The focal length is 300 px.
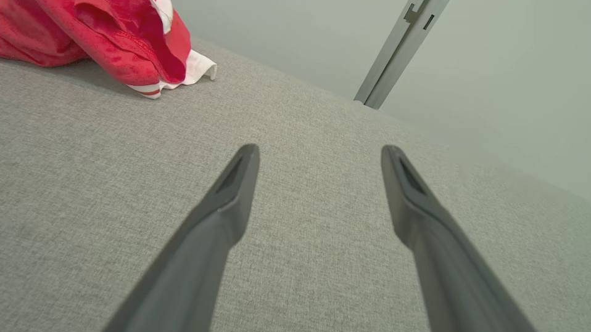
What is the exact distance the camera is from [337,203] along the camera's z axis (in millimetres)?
271

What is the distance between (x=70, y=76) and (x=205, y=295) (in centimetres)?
29.3

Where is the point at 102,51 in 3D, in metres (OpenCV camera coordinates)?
(-0.160, -0.095, 0.247)

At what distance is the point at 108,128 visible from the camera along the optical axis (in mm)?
243

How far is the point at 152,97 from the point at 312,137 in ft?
0.535

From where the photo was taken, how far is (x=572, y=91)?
703mm

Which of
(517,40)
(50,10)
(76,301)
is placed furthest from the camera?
(517,40)

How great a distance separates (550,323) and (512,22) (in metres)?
0.635

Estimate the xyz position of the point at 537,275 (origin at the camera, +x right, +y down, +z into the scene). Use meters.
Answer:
(0.250, 0.114, 0.301)

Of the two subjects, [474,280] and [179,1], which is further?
[179,1]

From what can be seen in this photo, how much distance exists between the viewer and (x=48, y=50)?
0.248 meters

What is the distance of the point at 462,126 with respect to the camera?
79.5cm

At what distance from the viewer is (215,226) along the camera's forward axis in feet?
0.251

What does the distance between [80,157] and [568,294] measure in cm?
46.3

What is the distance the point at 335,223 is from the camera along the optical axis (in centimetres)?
25.5

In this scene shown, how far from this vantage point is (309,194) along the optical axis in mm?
267

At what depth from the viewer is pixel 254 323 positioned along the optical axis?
0.186 meters

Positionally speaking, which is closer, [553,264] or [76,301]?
[76,301]

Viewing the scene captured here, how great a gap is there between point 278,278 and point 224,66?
0.279 m

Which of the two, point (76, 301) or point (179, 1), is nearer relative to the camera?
point (76, 301)

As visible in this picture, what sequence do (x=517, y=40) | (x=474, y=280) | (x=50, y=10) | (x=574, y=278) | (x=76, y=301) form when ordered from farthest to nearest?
(x=517, y=40) > (x=574, y=278) > (x=50, y=10) > (x=76, y=301) > (x=474, y=280)

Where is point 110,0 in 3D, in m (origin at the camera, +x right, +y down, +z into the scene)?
(-0.163, -0.145, 0.256)

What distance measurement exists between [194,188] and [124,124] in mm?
85
